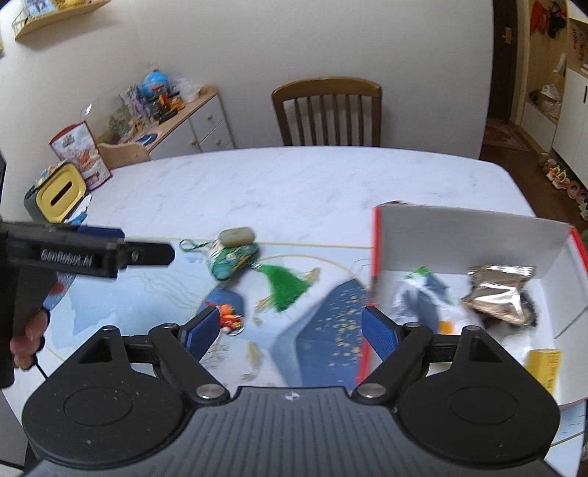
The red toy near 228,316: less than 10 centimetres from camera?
No
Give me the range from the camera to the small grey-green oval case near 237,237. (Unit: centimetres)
36.7 centimetres, roughly.
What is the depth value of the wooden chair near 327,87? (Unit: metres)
Approximately 0.955 metres.
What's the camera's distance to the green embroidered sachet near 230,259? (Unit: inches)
Roughly 14.2 inches from the viewpoint.
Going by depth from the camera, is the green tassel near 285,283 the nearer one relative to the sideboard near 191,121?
Yes
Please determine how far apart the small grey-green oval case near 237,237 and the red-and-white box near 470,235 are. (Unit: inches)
They're about 11.7 inches apart.
